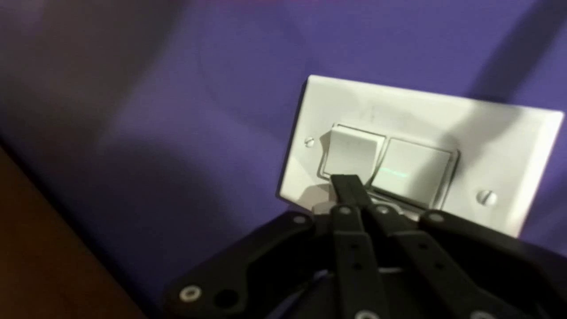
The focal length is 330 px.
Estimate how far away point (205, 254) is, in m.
0.260
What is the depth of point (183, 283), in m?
0.090
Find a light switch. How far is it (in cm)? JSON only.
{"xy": [483, 146], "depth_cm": 13.4}
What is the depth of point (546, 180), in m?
0.127
